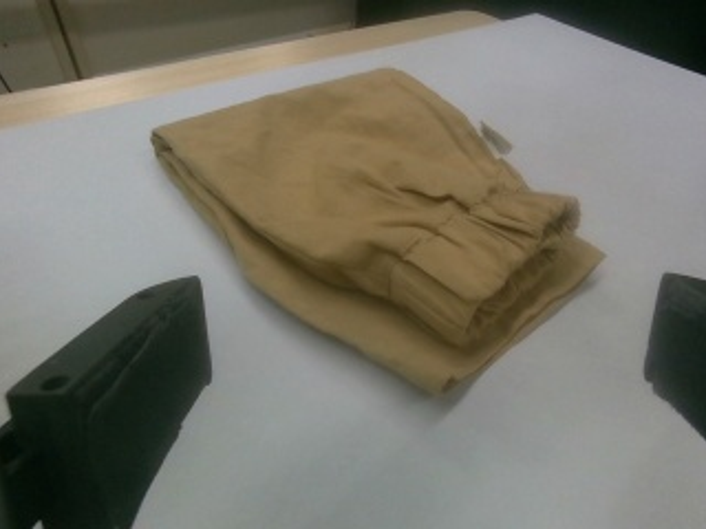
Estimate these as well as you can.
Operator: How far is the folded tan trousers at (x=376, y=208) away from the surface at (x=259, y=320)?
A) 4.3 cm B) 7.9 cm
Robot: B)
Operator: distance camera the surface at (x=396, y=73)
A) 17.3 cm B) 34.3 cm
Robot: B)
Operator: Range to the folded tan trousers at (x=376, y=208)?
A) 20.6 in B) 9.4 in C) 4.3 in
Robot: B)
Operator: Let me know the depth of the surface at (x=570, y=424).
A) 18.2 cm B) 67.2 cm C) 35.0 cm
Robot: A)
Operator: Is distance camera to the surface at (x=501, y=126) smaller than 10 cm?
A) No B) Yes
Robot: A)
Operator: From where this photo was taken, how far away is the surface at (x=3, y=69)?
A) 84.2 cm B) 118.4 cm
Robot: B)
